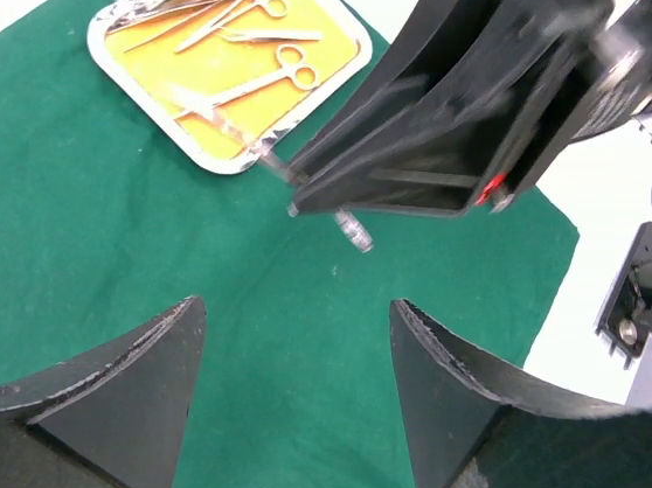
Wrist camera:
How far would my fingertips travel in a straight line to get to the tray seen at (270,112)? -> 35.0 cm
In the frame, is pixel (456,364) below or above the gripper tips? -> below
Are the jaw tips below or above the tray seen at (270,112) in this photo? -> below
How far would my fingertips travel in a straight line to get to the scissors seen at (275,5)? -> 44.4 cm
